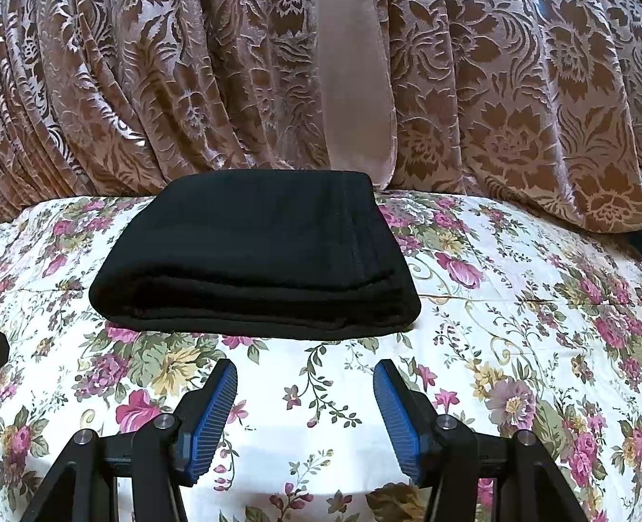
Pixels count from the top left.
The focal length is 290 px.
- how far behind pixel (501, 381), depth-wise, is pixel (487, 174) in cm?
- 29.9 cm
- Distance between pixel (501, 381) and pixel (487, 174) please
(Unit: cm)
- 45.0 cm
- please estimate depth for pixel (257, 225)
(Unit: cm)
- 27.2 cm
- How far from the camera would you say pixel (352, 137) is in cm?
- 44.2 cm
